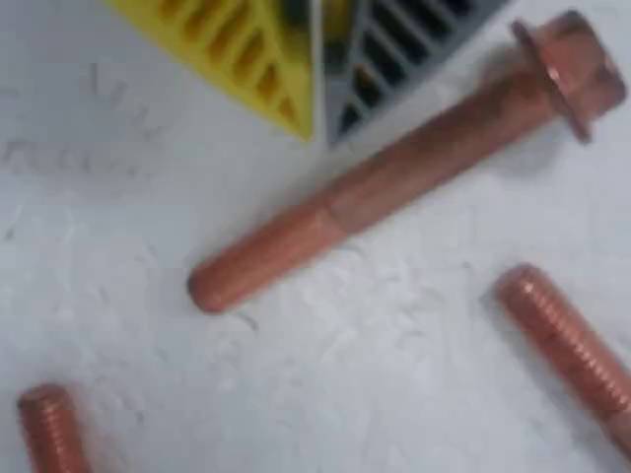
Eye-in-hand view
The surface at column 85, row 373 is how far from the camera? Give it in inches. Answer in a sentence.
Relative to the camera, the surface at column 85, row 373 sits at a depth of 5.9in.
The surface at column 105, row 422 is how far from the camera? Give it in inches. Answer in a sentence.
Relative to the camera, the surface at column 105, row 422 sits at a depth of 5.8in.
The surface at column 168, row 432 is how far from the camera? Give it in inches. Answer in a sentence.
Relative to the camera, the surface at column 168, row 432 sits at a depth of 5.8in.
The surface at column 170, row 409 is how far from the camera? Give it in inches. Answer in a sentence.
Relative to the camera, the surface at column 170, row 409 sits at a depth of 5.9in.
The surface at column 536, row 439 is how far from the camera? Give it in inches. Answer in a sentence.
Relative to the camera, the surface at column 536, row 439 sits at a depth of 5.5in.
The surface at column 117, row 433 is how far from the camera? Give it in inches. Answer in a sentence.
Relative to the camera, the surface at column 117, row 433 sits at a depth of 5.8in.
